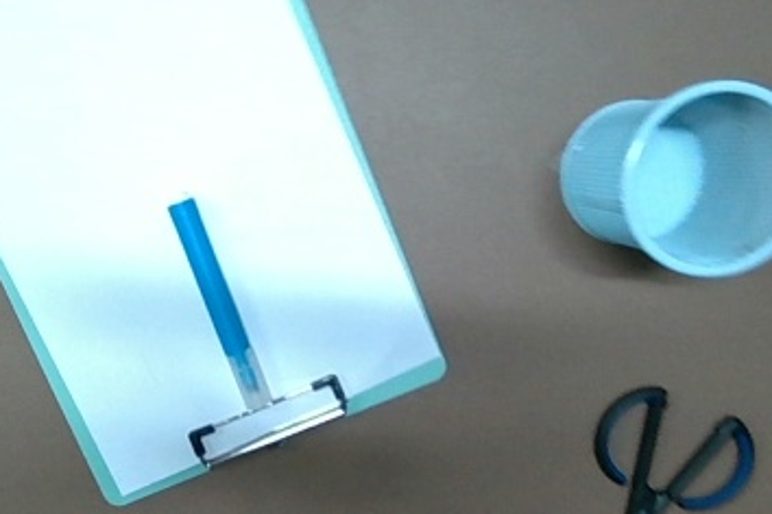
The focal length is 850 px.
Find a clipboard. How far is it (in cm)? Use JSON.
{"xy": [136, 70], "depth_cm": 47.1}
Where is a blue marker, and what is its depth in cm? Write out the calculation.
Pixel: (193, 236)
Endpoints: (180, 203), (261, 408)
Size in pixels = √((261 − 180)² + (408 − 203)²) = 220 px
Actual size ≈ 12.9 cm
Depth = focal length × actual size ÷ size in pixels = 850 × 12.9 ÷ 220 = 49.8 cm
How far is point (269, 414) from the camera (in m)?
0.50
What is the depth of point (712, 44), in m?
0.47
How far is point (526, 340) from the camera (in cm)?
49.9
